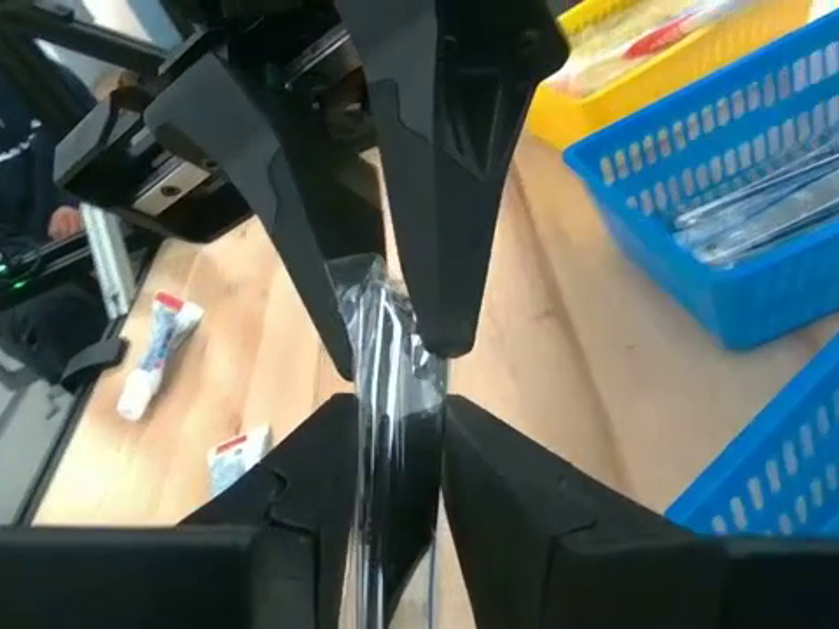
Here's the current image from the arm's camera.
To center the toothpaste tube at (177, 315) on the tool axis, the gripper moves 14 centimeters left and 9 centimeters down.
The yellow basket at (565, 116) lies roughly 26 centimeters from the fingertips.
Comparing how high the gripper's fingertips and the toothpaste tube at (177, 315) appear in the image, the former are lower.
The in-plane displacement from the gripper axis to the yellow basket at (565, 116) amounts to 10 centimeters right and 5 centimeters up.
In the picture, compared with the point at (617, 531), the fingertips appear higher.
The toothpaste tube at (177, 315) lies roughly 33 centimeters from the fingertips.
